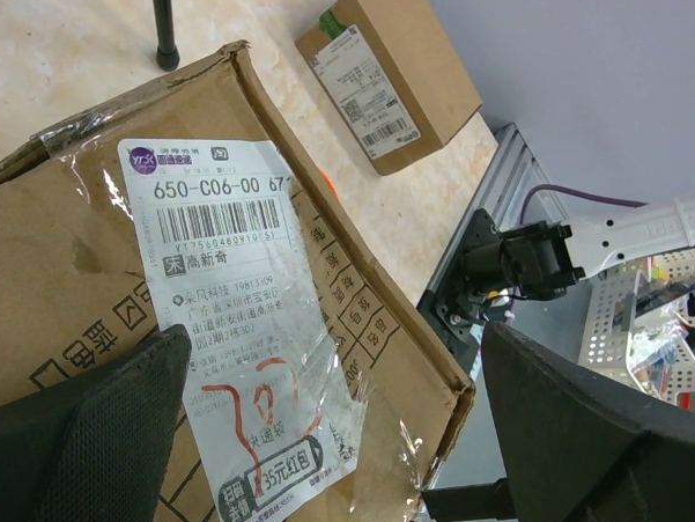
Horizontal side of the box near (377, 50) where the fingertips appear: left
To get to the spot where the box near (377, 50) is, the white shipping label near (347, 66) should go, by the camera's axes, 2.9cm to the right, 0.4cm up and 3.0cm back.
